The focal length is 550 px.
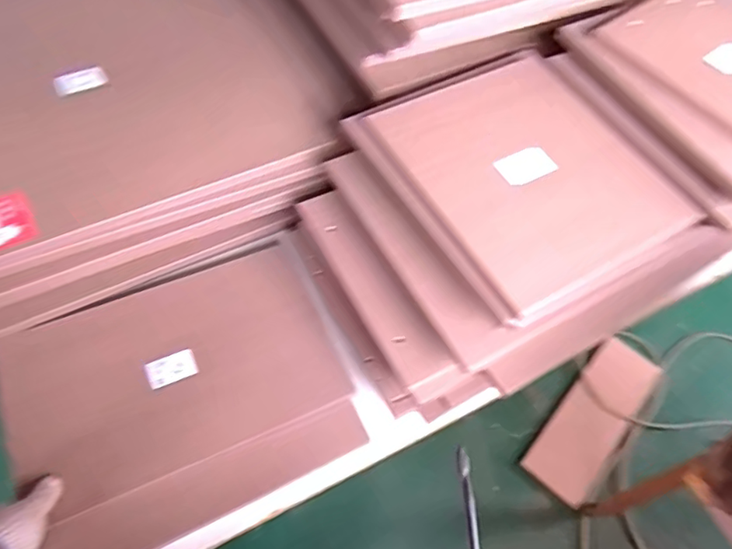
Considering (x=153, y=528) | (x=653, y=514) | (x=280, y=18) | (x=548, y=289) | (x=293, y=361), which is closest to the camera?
(x=548, y=289)

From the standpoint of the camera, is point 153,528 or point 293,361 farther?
point 293,361

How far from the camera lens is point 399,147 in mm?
709

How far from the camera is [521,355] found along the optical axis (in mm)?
712

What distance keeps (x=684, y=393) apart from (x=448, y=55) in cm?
139.5

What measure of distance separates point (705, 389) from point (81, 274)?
1.712 m

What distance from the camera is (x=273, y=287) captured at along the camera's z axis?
2.852 feet

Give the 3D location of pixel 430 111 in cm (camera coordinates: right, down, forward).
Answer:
(9.0, -22.7, 76.2)

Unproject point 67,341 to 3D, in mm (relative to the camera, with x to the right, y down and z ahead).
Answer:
(-470, 106, 863)

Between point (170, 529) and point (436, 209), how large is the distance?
0.542m

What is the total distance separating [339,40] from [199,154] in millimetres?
435

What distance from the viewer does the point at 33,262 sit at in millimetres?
739

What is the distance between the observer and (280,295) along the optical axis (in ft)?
2.838

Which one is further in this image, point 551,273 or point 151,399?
point 151,399

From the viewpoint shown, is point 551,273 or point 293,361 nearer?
point 551,273

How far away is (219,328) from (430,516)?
82.2cm

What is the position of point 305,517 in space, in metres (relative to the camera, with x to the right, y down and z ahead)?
(-0.152, 0.605, 1.362)

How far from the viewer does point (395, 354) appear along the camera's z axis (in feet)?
2.316

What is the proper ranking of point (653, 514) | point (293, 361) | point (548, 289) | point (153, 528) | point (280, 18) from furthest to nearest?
point (653, 514) → point (280, 18) → point (293, 361) → point (153, 528) → point (548, 289)

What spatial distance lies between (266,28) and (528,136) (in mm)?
718

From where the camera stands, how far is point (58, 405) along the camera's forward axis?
31.12 inches

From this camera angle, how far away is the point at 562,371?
59.79 inches

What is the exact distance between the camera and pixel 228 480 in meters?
0.748
